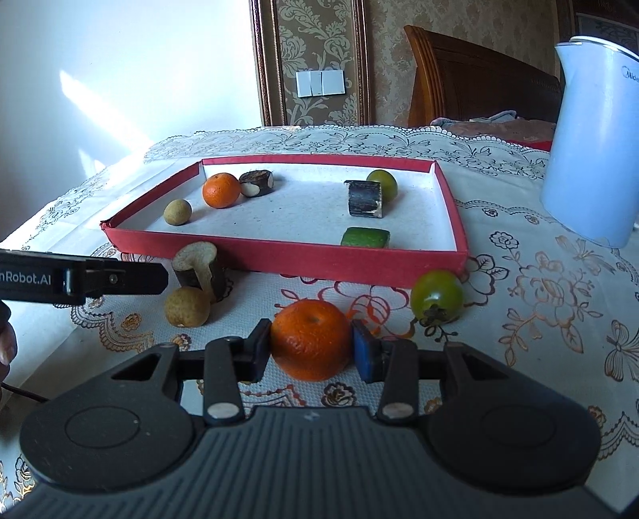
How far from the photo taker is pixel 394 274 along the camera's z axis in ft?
0.624

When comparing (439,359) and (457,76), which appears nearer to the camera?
(439,359)

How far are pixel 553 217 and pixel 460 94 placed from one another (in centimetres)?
106.1

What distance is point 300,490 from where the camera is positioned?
3.6cm

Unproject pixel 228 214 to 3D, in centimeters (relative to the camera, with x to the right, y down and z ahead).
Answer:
(-8.9, -4.3, 31.1)

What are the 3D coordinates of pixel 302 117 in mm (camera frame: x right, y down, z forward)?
(-29, -456, 923)

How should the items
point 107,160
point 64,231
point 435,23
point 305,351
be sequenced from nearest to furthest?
point 305,351, point 64,231, point 107,160, point 435,23

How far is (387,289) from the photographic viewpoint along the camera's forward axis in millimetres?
200

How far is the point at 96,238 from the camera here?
0.978 ft

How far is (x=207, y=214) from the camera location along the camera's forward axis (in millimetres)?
315

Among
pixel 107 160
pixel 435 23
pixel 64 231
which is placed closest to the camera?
pixel 64 231

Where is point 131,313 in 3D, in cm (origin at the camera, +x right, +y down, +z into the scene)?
(-13.7, 4.6, 19.6)

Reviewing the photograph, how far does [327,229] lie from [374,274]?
83 mm

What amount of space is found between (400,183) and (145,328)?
29.8 centimetres

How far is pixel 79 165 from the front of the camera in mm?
742

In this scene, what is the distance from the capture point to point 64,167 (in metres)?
0.713

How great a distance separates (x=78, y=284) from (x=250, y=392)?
0.331ft

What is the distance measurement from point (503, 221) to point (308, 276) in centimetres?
21.0

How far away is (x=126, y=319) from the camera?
191mm

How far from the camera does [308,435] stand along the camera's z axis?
50 millimetres

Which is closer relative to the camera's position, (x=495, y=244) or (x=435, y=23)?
(x=495, y=244)

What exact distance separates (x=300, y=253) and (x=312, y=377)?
0.093m

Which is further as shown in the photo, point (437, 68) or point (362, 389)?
point (437, 68)
